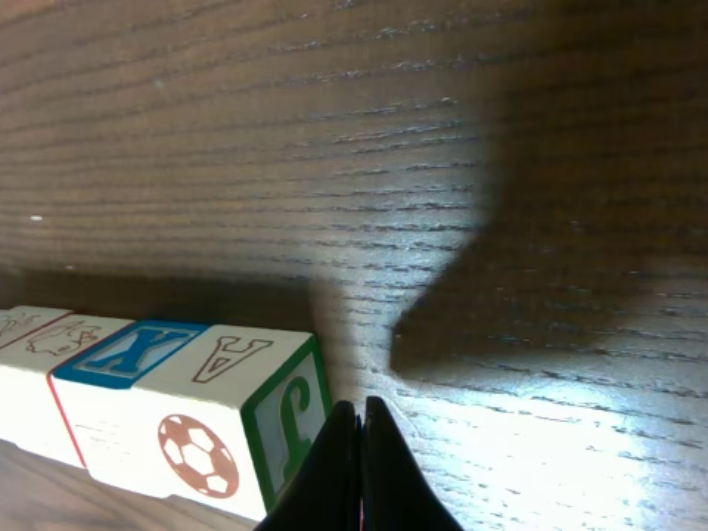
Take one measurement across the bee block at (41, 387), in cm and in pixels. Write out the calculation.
Physical size ≈ 3.8 cm
Edge pixels: (21, 447), (65, 317)
Size in the image = √((65 - 21)² + (447 - 317)²) = 137 px
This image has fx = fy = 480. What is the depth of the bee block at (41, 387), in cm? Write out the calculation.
Depth = focal length · physical size / size in the image = 480 · 3.8 / 137 = 13.3 cm
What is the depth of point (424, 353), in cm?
10.1
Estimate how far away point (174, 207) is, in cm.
11.7
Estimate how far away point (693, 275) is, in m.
0.07
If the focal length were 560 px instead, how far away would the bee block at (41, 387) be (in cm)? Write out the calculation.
Depth = focal length · physical size / size in the image = 560 · 3.8 / 137 = 15.5 cm
